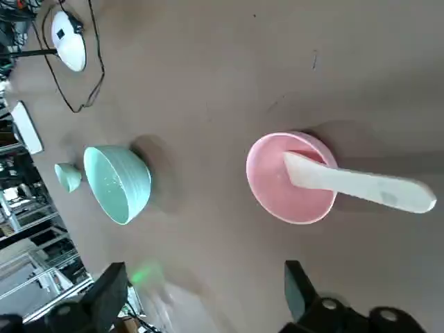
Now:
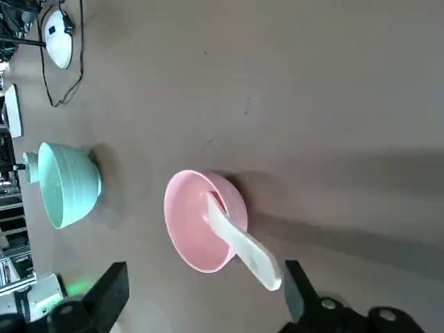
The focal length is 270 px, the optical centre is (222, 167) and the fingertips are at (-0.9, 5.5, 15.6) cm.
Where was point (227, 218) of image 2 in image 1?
[329, 167]
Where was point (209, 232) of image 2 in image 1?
[295, 188]
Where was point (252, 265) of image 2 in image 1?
[385, 199]
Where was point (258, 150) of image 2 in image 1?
[335, 99]
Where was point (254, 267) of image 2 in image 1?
[391, 199]
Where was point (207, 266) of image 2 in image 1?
[308, 217]
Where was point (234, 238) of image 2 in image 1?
[346, 182]
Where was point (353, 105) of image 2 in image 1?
out of view
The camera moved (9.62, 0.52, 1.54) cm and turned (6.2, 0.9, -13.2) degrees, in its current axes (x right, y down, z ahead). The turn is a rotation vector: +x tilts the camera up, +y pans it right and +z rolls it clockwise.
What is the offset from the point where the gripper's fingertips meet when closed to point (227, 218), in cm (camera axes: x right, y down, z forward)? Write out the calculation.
Match in image 1: (329, 167)
Lens distortion: small
Corrected for the turn = (329, 167) rotated by (-6.2, -0.9, 13.2) degrees = (319, 220)
Parallax in x = 319 − 227 = 92 px
Pixels from centre = 319 − 222 = 97 px
Depth = (focal length × move right − pixels from centre × move ahead) / parallax = (270 × 9.62 − 97 × 1.54) / 92 = (2597.4 − 149.38) / 92 = 2448.02 / 92 = 26.6 cm
Right of the camera = (x − centre x) × depth / focal length = (227 − 222) × 26.6 / 270 = 0.5 cm
Down from the camera = (y − centre y) × depth / focal length = (218 − 167) × 26.6 / 270 = 5.0 cm
From the fingertips = (right, down, depth) − fingertips = (0.5, 5.0, 26.6) − (-0.9, 5.5, 15.6) = (1.4, -0.5, 11.0) cm
Would the fingertips close on that exact spot? no
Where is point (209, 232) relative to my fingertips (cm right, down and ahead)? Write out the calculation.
Match in image 1: (295, 188)
Lens distortion: small
Corrected for the turn = (295, 188) rotated by (-6.2, -0.9, 13.2) degrees = (282, 233)
Parallax in x = 282 − 209 = 73 px
Pixels from centre = 282 − 222 = 60 px
Depth = (focal length × move right − pixels from centre × move ahead) / parallax = (270 × 9.62 − 60 × 1.54) / 73 = (2597.4 − 92.4) / 73 = 2505 / 73 = 34.3 cm
Right of the camera = (x − centre x) × depth / focal length = (209 − 222) × 34.3 / 270 = -1.7 cm
Down from the camera = (y − centre y) × depth / focal length = (232 − 167) × 34.3 / 270 = 8.3 cm
From the fingertips = (right, down, depth) − fingertips = (-1.7, 8.3, 34.3) − (-0.9, 5.5, 15.6) = (-0.8, 2.8, 18.7) cm
Would the fingertips close on that exact spot? no
